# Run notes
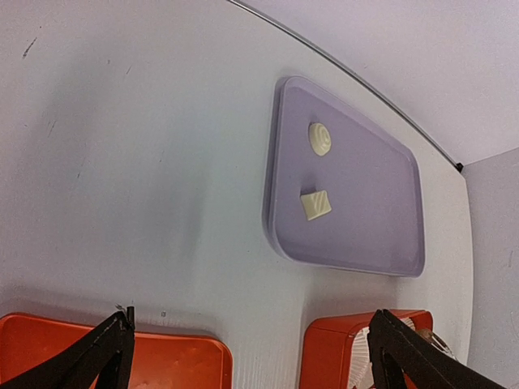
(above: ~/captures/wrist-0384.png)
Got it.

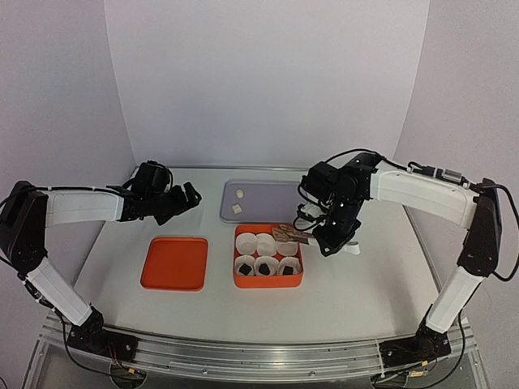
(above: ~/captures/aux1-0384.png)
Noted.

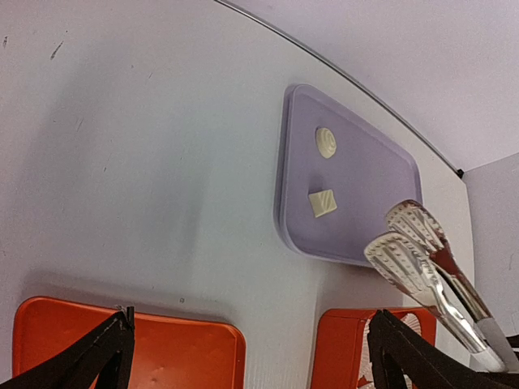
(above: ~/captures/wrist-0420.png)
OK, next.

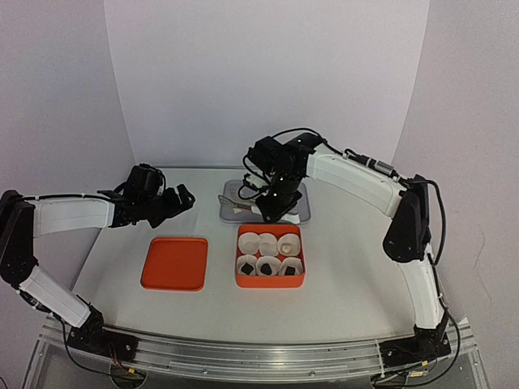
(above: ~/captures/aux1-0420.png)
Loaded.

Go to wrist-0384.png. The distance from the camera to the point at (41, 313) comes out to 0.141 m.
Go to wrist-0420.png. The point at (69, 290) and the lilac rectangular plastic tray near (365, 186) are 0.362 m apart.
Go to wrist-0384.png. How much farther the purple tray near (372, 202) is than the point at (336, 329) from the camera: 0.124 m.
